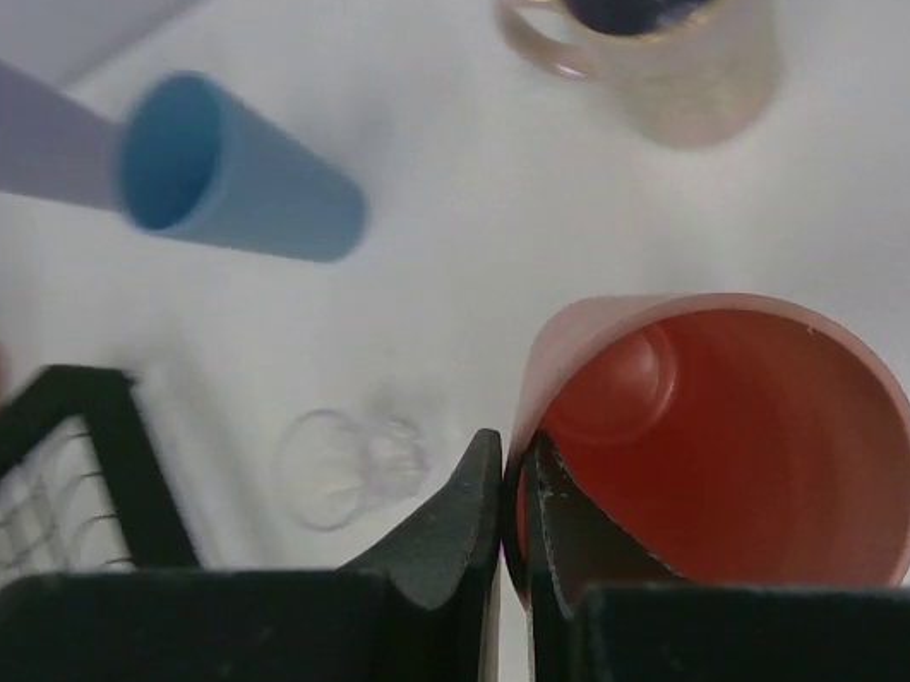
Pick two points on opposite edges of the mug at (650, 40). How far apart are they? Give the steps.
Real size ≈ 13.3 cm
Edge pixels: (506, 40), (775, 40)
Size in pixels = 775 - 506 = 269 px
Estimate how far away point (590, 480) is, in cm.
20.8
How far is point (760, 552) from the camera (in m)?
0.167
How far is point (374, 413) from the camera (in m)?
0.427
